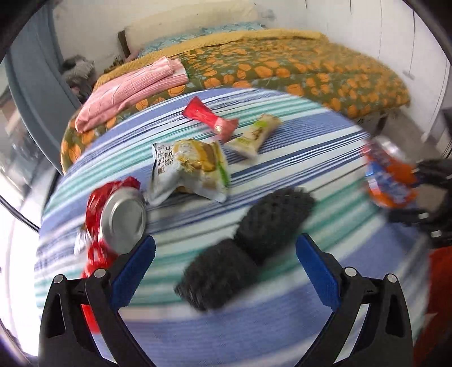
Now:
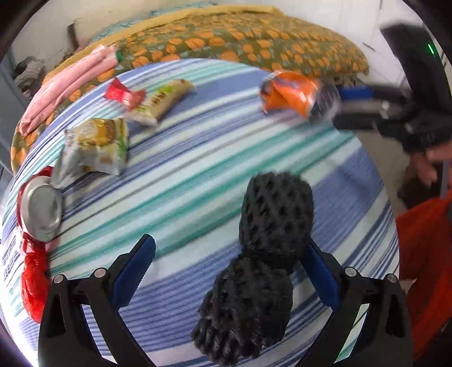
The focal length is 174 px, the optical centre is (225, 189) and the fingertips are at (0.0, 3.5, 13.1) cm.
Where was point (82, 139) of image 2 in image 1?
[185, 160]
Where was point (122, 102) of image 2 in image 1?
[213, 127]
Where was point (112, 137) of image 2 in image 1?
[214, 163]
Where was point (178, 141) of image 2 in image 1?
[279, 178]
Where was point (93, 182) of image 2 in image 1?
[187, 203]
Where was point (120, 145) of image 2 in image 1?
[221, 172]
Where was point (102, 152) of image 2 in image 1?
[207, 177]
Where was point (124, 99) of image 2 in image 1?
[217, 124]
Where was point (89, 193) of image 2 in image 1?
[183, 214]
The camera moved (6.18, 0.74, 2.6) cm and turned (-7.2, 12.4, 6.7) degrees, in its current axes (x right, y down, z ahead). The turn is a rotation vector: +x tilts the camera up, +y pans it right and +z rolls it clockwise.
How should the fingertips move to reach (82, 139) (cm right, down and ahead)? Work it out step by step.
In image 1: (185, 160)
Lens distortion: too large to triangulate
Depth by eye: about 12.0 cm
Right of the camera: about -13.8 cm
Down from the camera: about -4.8 cm
From the fingertips = (right, down, depth) - fingertips = (-13.8, -4.8, 12.0) - (0.0, 3.5, 13.1) = (-13.8, -8.3, -1.1) cm
Is that point where the fingertips would close? no
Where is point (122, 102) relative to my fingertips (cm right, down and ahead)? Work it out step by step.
In image 1: (213, 127)
Lens distortion: too large to triangulate
Depth by eye: about 18.1 cm
Right of the camera: about -13.8 cm
Down from the camera: about -11.6 cm
From the fingertips = (right, down, depth) - fingertips = (-13.8, -11.6, 18.1) - (0.0, 3.5, 13.1) = (-13.8, -15.1, 5.0) cm
Is that point where the fingertips would close? no
